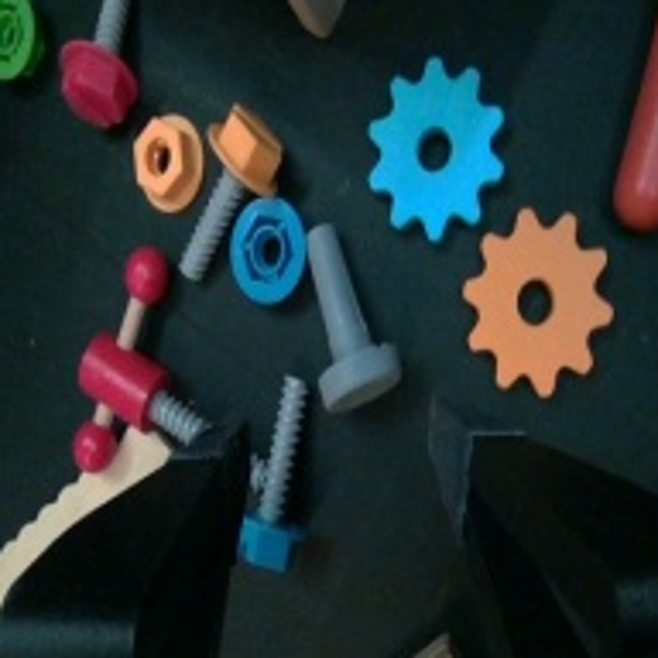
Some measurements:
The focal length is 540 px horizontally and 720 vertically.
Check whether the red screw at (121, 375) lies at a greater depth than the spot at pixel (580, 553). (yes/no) Yes
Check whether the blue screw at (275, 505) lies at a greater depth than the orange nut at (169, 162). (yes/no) No
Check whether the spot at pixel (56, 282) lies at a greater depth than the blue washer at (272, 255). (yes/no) Yes
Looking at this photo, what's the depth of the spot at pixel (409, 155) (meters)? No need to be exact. 0.22 m
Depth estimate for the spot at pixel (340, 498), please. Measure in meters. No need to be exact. 0.23 m
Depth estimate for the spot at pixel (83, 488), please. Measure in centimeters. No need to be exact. 26 cm
